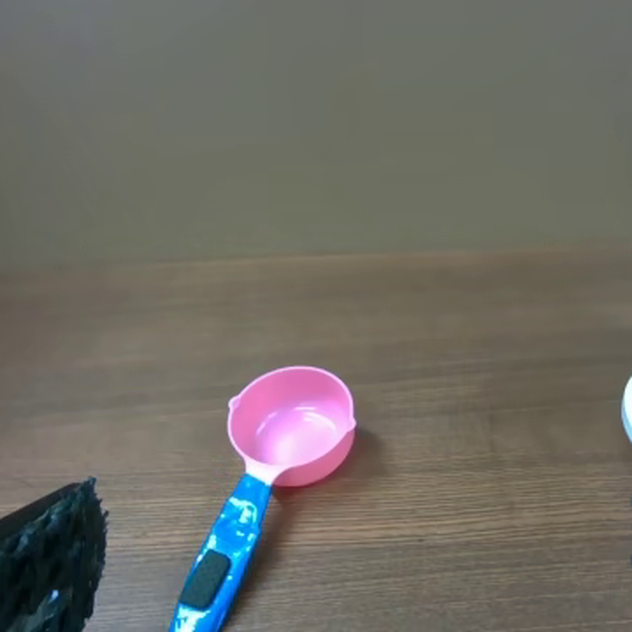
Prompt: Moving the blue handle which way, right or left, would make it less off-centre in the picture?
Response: right

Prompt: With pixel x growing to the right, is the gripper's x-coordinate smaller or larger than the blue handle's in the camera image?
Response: larger

